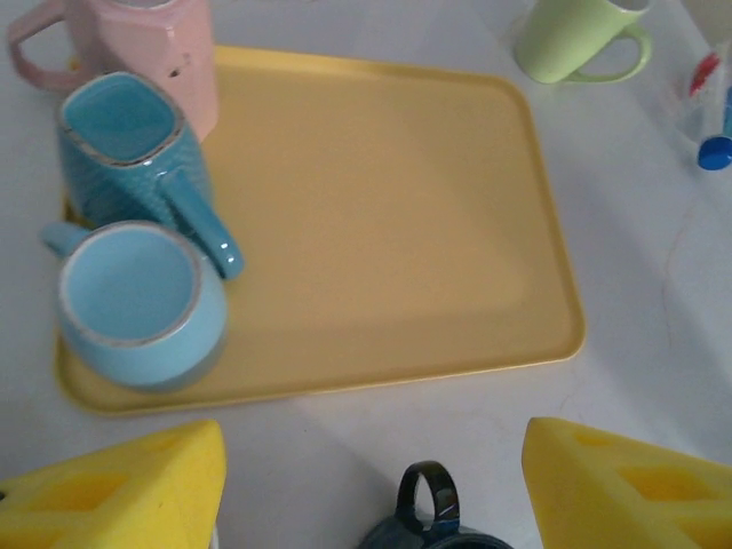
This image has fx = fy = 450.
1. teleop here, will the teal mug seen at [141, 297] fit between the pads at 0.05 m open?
Nope.
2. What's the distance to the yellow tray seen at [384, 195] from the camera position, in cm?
36.3 cm.
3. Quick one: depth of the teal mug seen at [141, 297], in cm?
19.1 cm.
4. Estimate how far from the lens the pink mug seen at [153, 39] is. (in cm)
23.2 cm.
